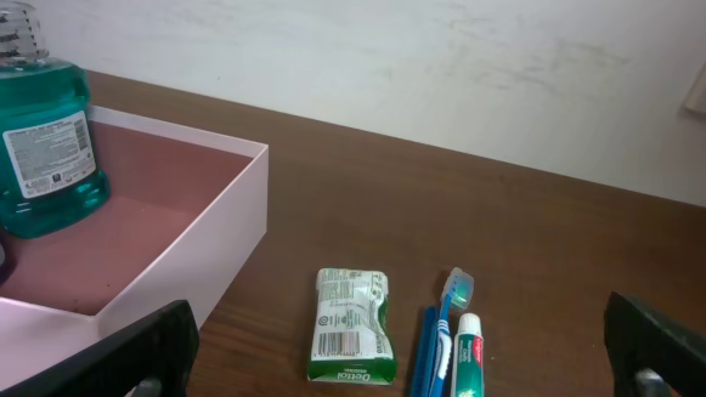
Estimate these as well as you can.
**Question:** With left and right reversed by mistake, which of the bottle near (x=55, y=190) or the toothbrush near (x=459, y=283) would be picked as 'the one on the left'?
**Answer:** the toothbrush

**Question:** Which horizontal direction in the image must a gripper holding the green soap packet near (x=353, y=352) go to deliver it to the bottle near (x=55, y=190), right or left?
**Answer:** left

**Question:** Which side of the toothbrush near (x=459, y=283), left or right in the camera view, faces away from the green soap packet near (x=353, y=352)?
**Answer:** right

